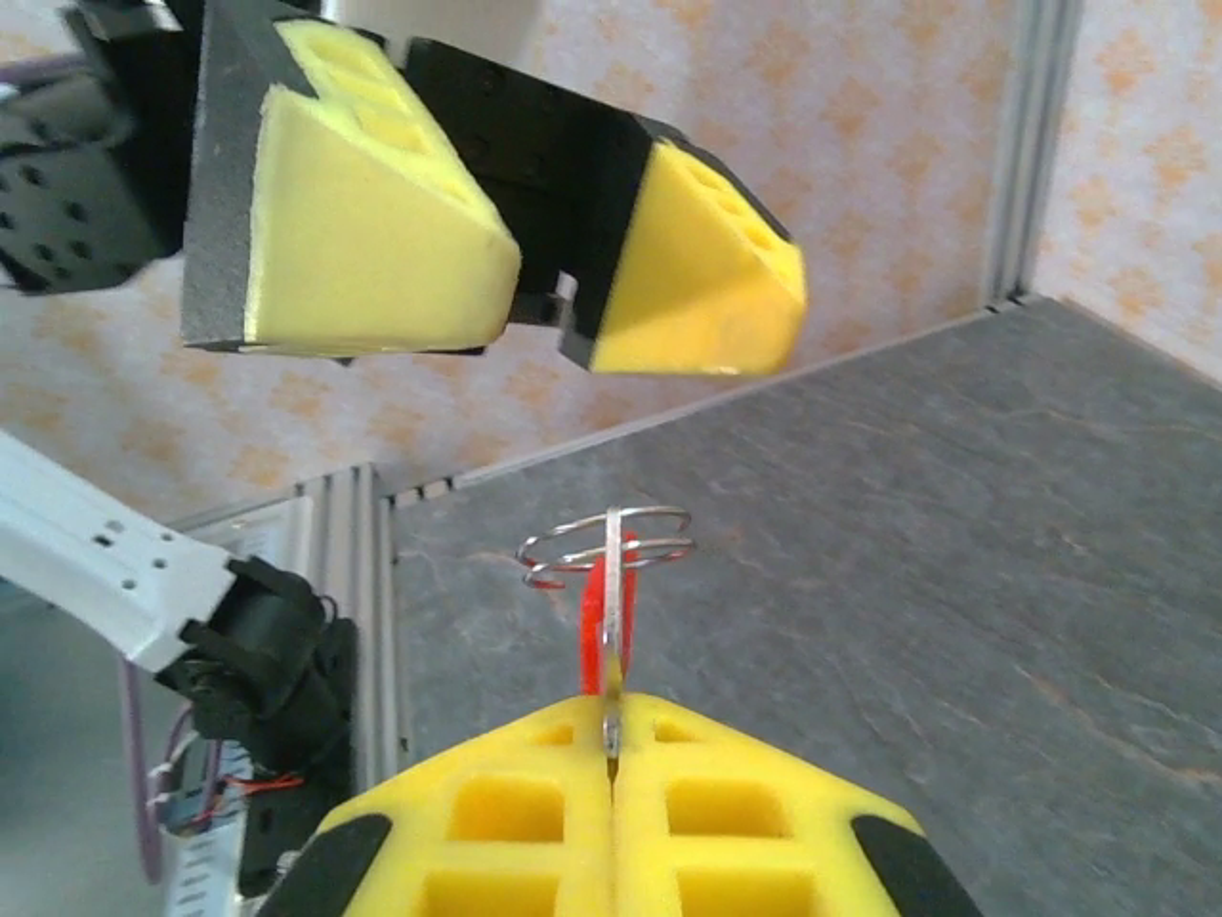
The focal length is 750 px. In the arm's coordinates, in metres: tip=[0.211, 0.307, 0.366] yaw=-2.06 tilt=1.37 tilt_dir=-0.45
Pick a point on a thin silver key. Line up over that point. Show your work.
Thin silver key: at (611, 709)
Where the gripper would land: below the image
Error right in the image: about 0.001 m
Error up in the image: about -0.003 m
Image right, in the arm's axes = (cos(yaw), sin(yaw)) = (cos(-2.06), sin(-2.06)) = (-0.470, -0.883)
Image up, in the arm's axes = (-sin(yaw), cos(yaw)) = (0.883, -0.470)
Move = error right * image right + error up * image up = 0.001 * (-0.470, -0.883) + (-0.003) * (0.883, -0.470) = (-0.003, 0.001) m
New position = tip + move = (0.211, 0.307) + (-0.003, 0.001) = (0.208, 0.308) m
Distance to move = sqrt((-0.003)^2 + 0.001^2) = 0.003 m
Lined up already (within 0.02 m)? 0.003 < 0.02, so yes
